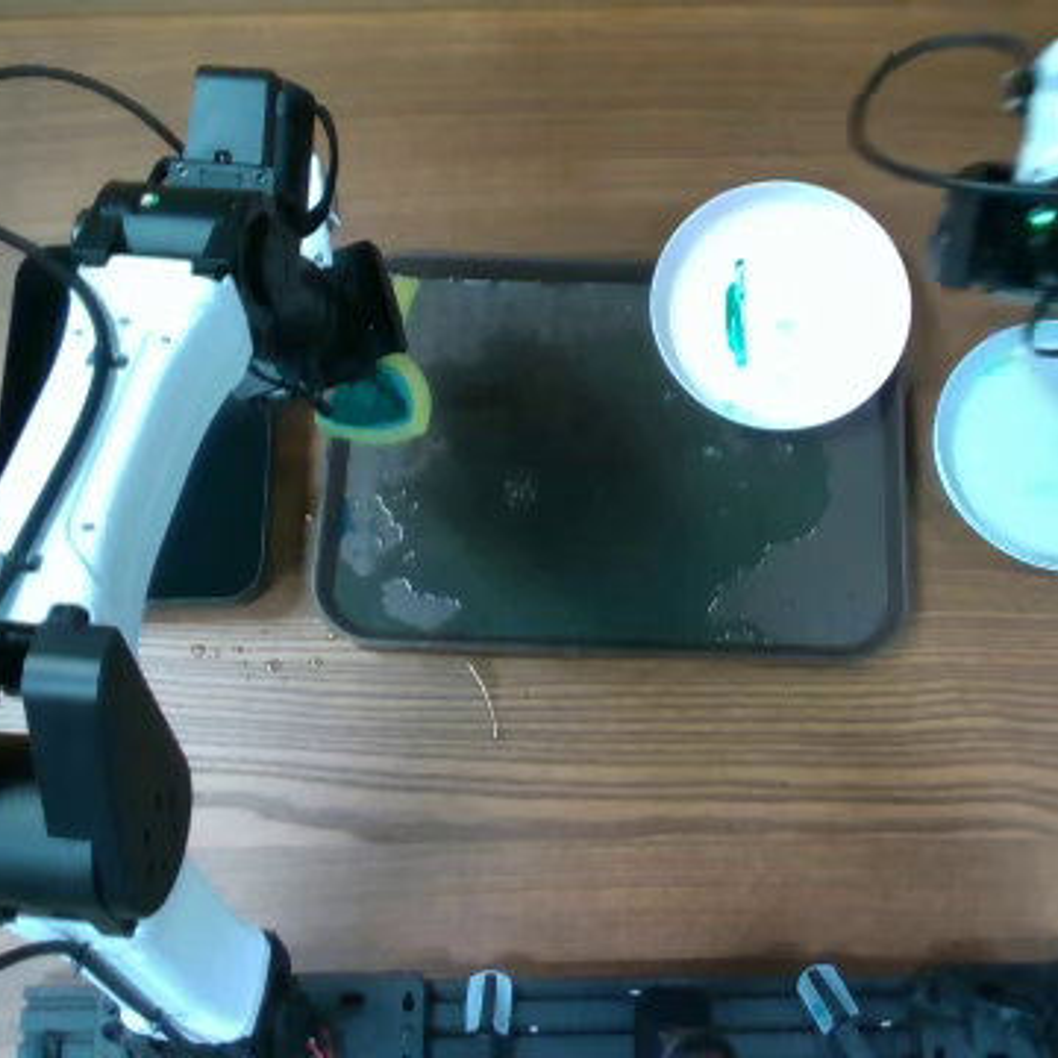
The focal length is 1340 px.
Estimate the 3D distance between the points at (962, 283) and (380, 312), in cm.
33.5
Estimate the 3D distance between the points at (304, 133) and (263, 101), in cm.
3.5
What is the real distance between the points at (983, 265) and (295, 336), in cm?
38.0
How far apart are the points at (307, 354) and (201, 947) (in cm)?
30.4
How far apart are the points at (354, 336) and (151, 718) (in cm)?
32.5
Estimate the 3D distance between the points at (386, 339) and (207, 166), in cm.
14.6
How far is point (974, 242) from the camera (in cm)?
75.2
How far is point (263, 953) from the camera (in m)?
0.68
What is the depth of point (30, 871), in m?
0.47
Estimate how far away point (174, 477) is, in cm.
53.0
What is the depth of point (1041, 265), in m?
0.74
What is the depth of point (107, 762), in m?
0.44
